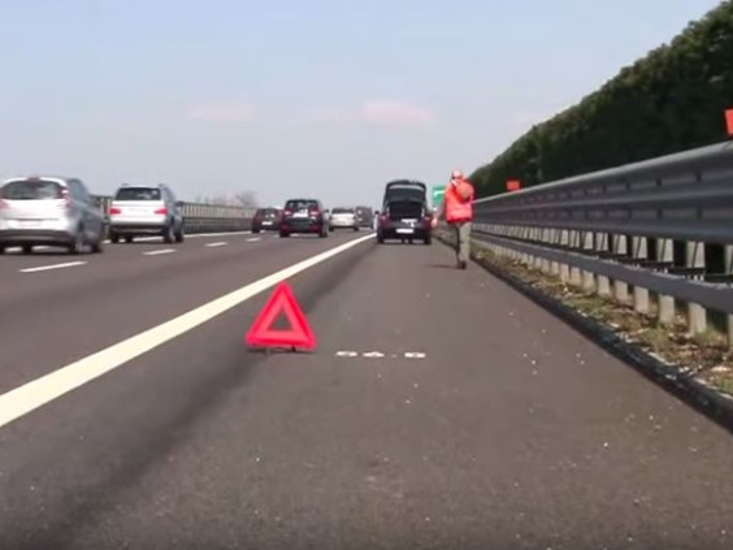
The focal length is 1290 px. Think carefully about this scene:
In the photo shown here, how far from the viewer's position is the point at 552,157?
1358 inches

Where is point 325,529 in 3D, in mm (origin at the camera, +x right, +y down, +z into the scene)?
(-159, 991, 5011)

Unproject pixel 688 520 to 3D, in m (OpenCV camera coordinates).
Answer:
(1.28, 0.98, 5.15)

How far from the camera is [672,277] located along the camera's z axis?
10087 millimetres

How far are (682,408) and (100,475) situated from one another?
140 inches

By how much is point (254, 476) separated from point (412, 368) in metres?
3.68

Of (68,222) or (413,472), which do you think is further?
(68,222)

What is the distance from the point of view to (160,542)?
4.79m

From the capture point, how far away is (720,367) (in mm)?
8814

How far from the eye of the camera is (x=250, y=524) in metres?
5.06

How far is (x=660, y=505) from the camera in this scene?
5.40 metres

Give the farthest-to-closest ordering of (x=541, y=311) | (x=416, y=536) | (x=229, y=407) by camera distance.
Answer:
1. (x=541, y=311)
2. (x=229, y=407)
3. (x=416, y=536)

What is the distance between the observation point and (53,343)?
1053 centimetres

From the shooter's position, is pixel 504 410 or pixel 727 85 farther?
pixel 727 85

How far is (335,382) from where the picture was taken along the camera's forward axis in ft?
28.5

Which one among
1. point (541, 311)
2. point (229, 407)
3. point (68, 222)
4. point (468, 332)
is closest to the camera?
point (229, 407)

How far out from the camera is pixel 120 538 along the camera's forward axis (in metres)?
4.83

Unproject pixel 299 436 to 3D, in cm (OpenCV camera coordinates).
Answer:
(-35, 85, 680)

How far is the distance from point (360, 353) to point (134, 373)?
2072 millimetres

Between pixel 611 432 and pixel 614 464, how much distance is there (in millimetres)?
812

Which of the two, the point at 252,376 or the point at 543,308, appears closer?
the point at 252,376

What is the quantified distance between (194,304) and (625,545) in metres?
10.2

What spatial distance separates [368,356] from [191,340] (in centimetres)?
182
